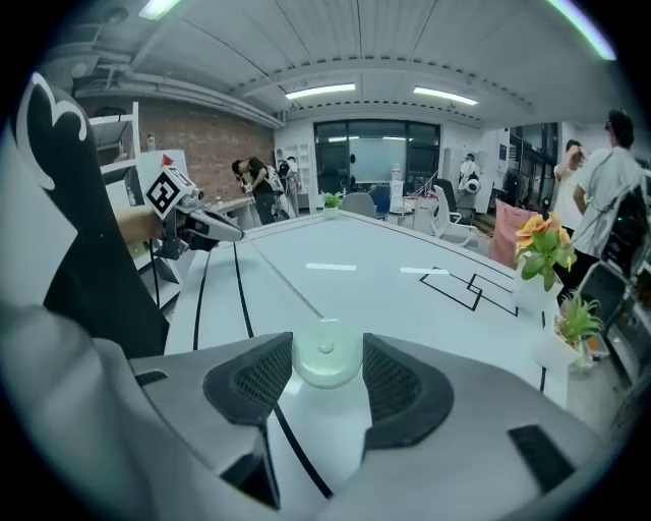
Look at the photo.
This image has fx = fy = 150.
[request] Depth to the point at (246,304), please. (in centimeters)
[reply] about 21.0 centimeters
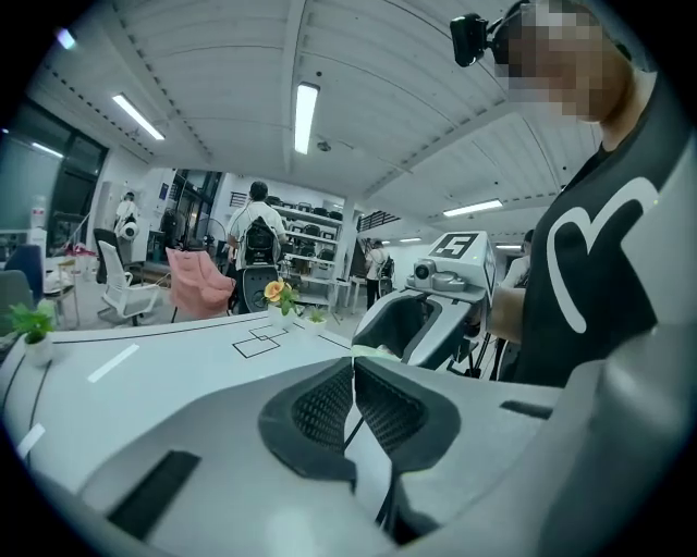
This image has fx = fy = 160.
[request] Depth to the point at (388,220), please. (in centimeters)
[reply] about 531.9 centimeters
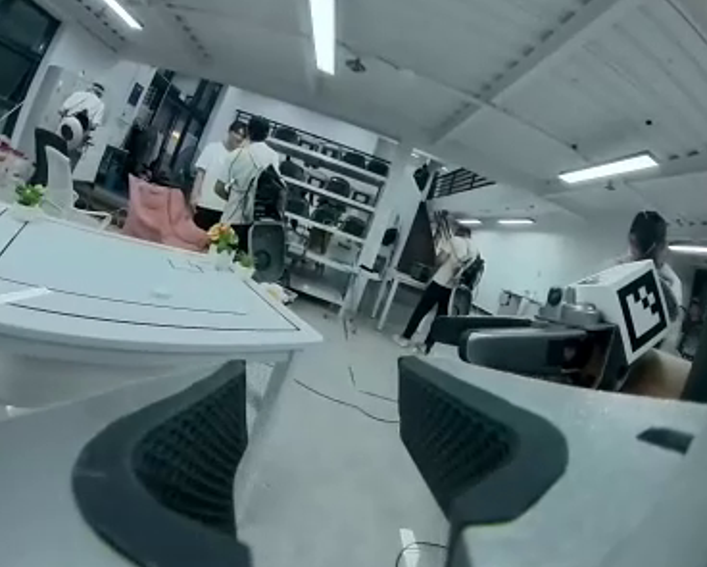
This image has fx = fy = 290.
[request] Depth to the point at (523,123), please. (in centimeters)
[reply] about 269.6 centimeters
